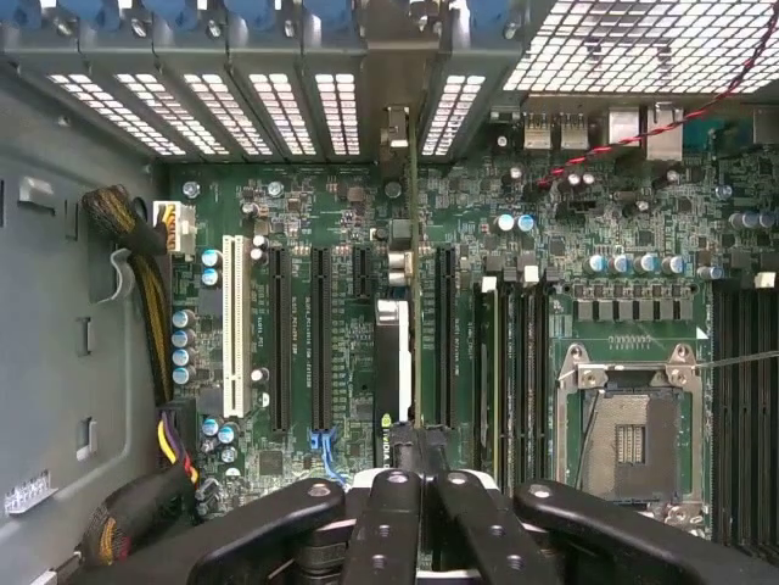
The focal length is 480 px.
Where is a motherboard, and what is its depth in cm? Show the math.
Position in the image: (564, 322)
Endpoints: (174, 342), (715, 342)
Size in the image = 715 - 174 = 541 px
Actual size ≈ 27.2 cm
Distance from the camera = focal length · actual size / size in the image = 480 · 27.2 / 541 = 24.1 cm
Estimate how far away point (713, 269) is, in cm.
23.8
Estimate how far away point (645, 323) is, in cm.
24.3
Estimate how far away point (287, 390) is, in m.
0.236
